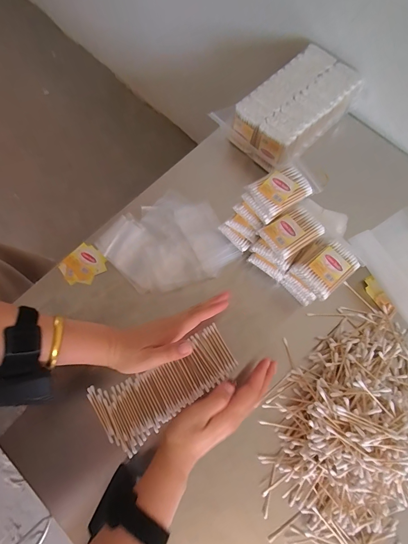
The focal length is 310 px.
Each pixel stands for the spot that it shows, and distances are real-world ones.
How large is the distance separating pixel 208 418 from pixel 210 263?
8.74 inches

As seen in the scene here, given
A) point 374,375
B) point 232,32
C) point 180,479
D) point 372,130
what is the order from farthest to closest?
point 232,32
point 372,130
point 374,375
point 180,479

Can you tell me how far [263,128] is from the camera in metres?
0.484

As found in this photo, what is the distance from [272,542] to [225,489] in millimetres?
78

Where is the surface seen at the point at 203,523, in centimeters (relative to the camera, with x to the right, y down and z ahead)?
(-0.1, 32.0, 39.6)

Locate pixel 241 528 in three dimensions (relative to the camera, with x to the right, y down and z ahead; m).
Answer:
(0.048, 0.323, 0.393)

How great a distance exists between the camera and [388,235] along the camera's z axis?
0.483 meters

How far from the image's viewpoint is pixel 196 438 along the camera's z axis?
341mm

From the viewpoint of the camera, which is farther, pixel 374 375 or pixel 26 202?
pixel 26 202

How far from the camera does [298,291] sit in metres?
0.463

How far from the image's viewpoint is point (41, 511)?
78.8 centimetres

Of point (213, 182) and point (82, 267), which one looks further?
point (213, 182)

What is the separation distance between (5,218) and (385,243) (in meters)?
1.145

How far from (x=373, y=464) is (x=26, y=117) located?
1.266 metres

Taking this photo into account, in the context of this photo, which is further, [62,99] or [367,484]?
[62,99]

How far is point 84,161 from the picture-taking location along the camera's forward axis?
3.456 feet

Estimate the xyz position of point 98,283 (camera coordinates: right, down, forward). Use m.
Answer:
(-0.164, 0.018, 0.483)

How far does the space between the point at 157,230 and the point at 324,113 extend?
323 millimetres

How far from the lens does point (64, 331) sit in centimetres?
37.0

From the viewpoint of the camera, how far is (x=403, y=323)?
0.476m

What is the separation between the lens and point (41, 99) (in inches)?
41.18

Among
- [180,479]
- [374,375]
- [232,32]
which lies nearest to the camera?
[180,479]

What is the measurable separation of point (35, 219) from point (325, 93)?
0.979 metres
